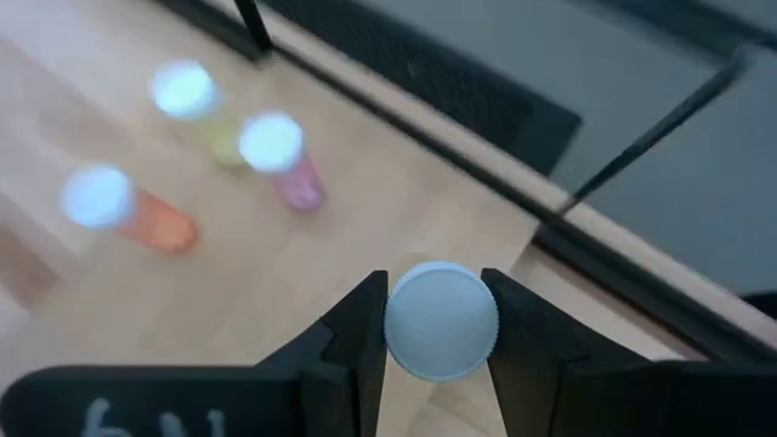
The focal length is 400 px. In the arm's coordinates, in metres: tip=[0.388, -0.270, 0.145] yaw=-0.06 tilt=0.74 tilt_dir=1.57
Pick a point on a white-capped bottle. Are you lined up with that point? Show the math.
White-capped bottle: at (441, 322)
Where the gripper would land, going straight down: (434, 286)
Error right in the picture ≈ 0.000 m
Error up in the picture ≈ -0.012 m
Picture right, in the arm's axes = (cos(yaw), sin(yaw)) = (cos(-0.06), sin(-0.06)) = (0.998, -0.060)
Picture up, in the arm's axes = (-sin(yaw), cos(yaw)) = (0.060, 0.998)
Move = error right × picture right + error up × picture up = 0.000 × (0.998, -0.060) + (-0.012) × (0.060, 0.998) = (-0.001, -0.012) m
Target = tip + move = (0.388, -0.270) + (-0.001, -0.012) = (0.387, -0.282) m
Distance to move = √((-0.001)² + (-0.012)²) = 0.012 m
Lined up (within 0.02 m)? 0.012 < 0.02, so yes
